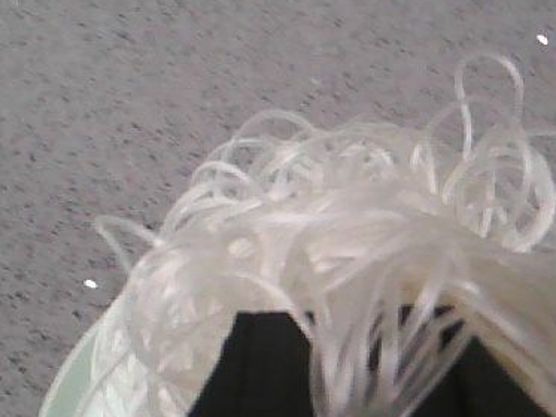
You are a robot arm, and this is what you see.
Q: Quick one: depth of the point at (343, 207), in centimeters? Format: JSON
A: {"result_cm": 13.6}
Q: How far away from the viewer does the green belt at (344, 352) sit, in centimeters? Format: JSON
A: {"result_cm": null}
Q: Locate the vermicelli and estimate the distance from the camera (centimeters). Format: JSON
A: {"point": [365, 256], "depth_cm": 11.9}
Q: How far do you reckon the point at (389, 323) is from the point at (546, 393), in centimeters? Format: JSON
A: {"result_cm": 4.0}
